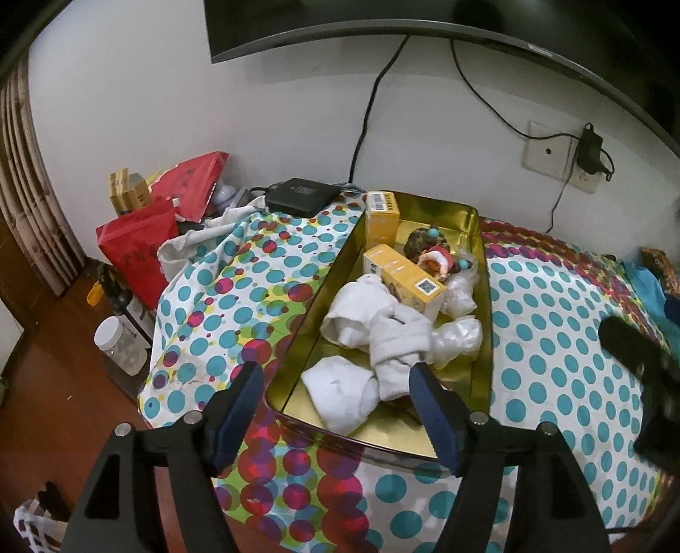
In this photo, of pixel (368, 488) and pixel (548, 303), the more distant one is pixel (548, 303).
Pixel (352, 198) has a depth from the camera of 451 millimeters.
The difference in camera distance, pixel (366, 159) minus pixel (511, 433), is 361 millimeters.
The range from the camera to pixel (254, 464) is 174 millimeters.
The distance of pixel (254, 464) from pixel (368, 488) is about 93 millimeters.
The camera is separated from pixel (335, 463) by 175 millimeters.
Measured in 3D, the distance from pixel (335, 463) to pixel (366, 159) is 451 millimeters.
